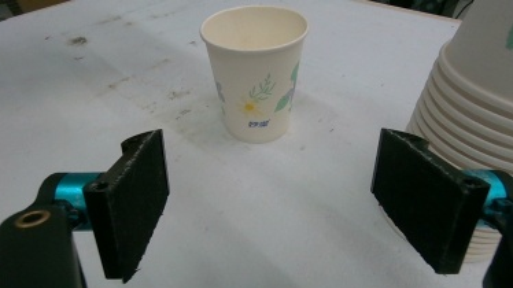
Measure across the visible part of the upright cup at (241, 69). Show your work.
Physical size: about 5.9 cm
Edges: (210, 63), (296, 81)
Size in pixels = sqrt((296 - 210)^2 + (81 - 63)^2) = 88 px
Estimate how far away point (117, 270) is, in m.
0.075
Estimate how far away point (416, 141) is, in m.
0.093
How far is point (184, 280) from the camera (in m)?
0.160
